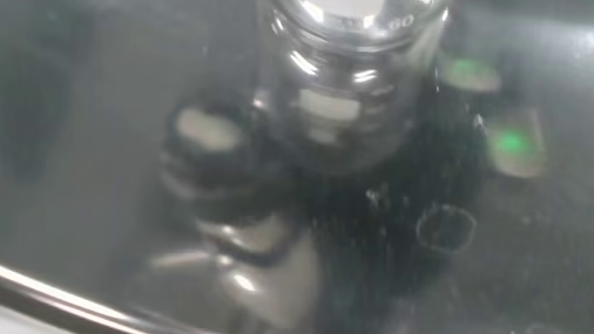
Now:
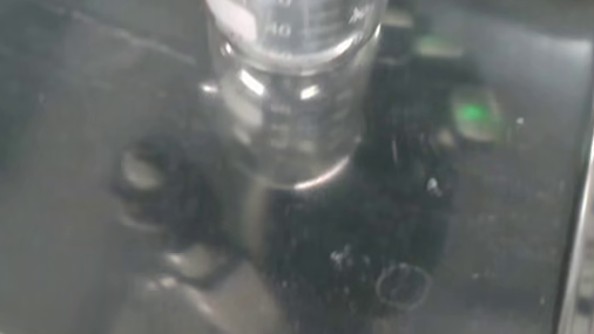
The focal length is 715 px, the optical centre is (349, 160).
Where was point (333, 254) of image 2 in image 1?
[369, 193]
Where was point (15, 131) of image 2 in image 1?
[27, 54]
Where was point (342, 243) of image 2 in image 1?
[379, 181]
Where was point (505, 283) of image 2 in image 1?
[559, 229]
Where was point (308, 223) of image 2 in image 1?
[342, 159]
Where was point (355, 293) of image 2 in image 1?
[392, 236]
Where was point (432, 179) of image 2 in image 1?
[479, 116]
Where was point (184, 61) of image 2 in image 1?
out of view
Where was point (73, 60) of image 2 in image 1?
out of view
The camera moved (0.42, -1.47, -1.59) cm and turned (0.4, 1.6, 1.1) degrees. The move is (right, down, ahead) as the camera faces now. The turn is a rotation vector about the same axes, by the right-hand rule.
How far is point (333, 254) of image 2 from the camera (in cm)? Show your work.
Same point in image 1: (369, 193)
Lens distortion: small
Corrected for the turn = (369, 193) rotated by (-0.4, -1.6, -1.1) degrees = (350, 198)
Parallax in y = 198 − 254 = -56 px
Pixels from centre = 198 − 160 = 38 px
Depth = (focal length × move down − pixels from centre × move ahead) ÷ parallax = (715 × (-1.47) − 38 × (-1.59)) ÷ (-56) = (-1051.05 − (-60.42)) ÷ (-56) = -990.63 ÷ (-56) = 17.7 cm
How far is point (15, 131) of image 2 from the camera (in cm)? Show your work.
Same point in image 1: (27, 54)
Lens distortion: small
Corrected for the turn = (27, 54) rotated by (-0.4, -1.6, -1.1) degrees = (1, 64)
Parallax in y = 64 − 131 = -67 px
Pixels from centre = 64 − 160 = -96 px
Depth = (focal length × move down − pixels from centre × move ahead) ÷ parallax = (715 × (-1.47) − (-96) × (-1.59)) ÷ (-67) = (-1051.05 − 152.64) ÷ (-67) = -1203.69 ÷ (-67) = 18.0 cm
